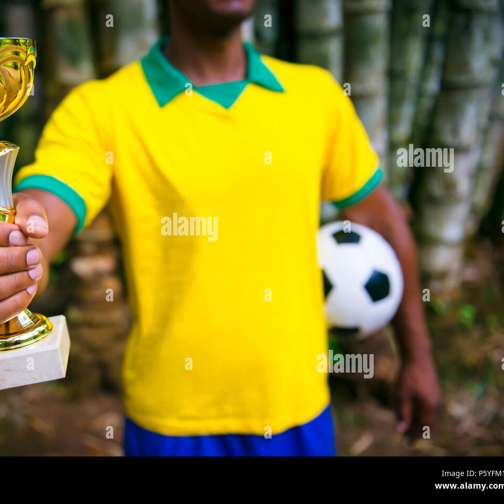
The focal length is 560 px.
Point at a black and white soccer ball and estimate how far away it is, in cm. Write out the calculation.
Pixel: (358, 278)
Edges: (346, 221), (368, 334)
Apparent size = sqrt((368 - 346)^2 + (334 - 221)^2) = 115 px
Actual size: about 21.4 cm
Depth = focal length * actual size / apparent size = 560 * 21.4 / 115 = 104.2 cm
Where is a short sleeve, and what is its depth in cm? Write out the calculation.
Pixel: (73, 157)
Edges: (75, 88), (75, 231)
Apparent size = 231 - 88 = 143 px
Actual size: about 20.6 cm
Depth = focal length * actual size / apparent size = 560 * 20.6 / 143 = 80.7 cm
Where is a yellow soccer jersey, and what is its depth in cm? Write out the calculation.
Pixel: (214, 231)
Edges: (161, 39), (244, 431)
Apparent size = sqrt((244 - 161)^2 + (431 - 39)^2) = 401 px
Actual size: about 60.2 cm
Depth = focal length * actual size / apparent size = 560 * 60.2 / 401 = 84.1 cm
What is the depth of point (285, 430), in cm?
86.4
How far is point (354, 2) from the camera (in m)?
1.389
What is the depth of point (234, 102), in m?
0.831
